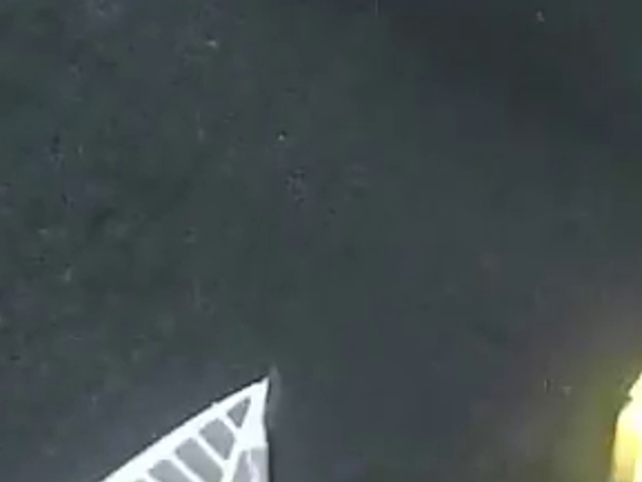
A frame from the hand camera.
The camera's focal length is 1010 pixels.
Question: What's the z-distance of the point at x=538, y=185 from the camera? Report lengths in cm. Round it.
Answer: 28

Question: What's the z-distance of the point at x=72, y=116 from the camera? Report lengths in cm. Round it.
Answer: 22

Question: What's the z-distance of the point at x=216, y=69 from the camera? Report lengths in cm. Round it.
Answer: 25

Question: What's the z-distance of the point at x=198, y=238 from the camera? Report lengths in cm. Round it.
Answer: 22

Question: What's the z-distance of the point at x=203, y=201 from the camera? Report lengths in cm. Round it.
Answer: 23

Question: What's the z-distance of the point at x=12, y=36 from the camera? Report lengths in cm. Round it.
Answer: 23

